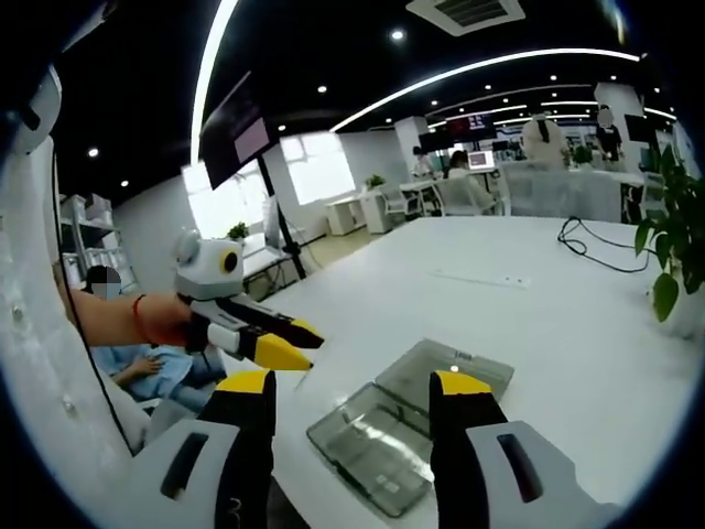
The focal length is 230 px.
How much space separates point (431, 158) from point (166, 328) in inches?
162.24

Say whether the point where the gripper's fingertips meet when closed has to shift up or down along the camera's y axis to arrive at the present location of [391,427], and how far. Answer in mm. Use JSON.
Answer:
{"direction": "down", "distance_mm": 144}

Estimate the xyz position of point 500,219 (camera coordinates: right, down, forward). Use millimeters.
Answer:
(651, -220, 868)

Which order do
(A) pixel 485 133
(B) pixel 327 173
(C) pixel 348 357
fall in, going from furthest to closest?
(B) pixel 327 173
(A) pixel 485 133
(C) pixel 348 357

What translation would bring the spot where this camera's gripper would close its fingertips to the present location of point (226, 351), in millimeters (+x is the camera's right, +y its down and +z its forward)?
(-118, 11, 52)

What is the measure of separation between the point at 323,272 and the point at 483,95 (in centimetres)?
566.7

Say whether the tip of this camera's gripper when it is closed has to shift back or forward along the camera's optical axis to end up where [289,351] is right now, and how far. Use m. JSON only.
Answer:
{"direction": "forward", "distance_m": 0.049}

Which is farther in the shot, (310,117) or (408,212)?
(310,117)

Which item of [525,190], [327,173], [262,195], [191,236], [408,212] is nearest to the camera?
[191,236]

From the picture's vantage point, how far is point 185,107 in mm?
2112

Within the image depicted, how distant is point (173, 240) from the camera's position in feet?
12.266

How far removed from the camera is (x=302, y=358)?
0.175 meters

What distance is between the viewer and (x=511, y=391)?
228mm

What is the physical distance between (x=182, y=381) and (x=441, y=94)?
602.6cm

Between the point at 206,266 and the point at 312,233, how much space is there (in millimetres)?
5261

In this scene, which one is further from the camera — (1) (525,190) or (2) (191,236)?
(1) (525,190)

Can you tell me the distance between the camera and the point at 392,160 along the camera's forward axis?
20.680 feet

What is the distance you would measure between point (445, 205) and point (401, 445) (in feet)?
7.279

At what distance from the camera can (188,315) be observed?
192mm

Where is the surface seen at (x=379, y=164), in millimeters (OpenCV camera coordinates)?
(731, -2960, 6092)

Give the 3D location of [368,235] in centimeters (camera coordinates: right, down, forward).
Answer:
(27.8, -64.1, 431.8)

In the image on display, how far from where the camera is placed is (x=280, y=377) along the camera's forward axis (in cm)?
40.3

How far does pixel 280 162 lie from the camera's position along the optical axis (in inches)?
189.02

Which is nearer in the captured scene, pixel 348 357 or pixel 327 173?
pixel 348 357

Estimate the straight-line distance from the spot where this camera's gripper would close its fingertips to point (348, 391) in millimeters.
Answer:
247

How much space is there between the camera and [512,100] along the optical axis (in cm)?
353.1

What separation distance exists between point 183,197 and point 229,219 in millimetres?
1214
